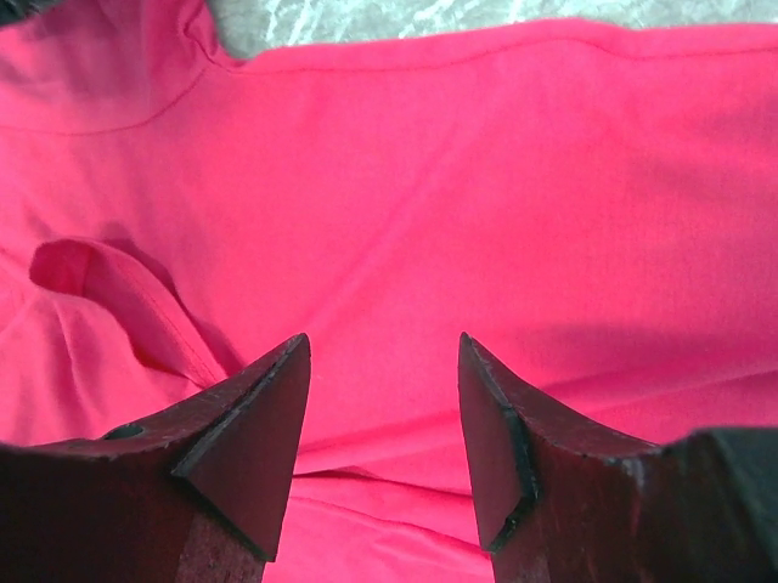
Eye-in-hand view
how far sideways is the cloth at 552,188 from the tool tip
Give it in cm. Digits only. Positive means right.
6.9
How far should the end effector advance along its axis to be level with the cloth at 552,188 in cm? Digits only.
7.9
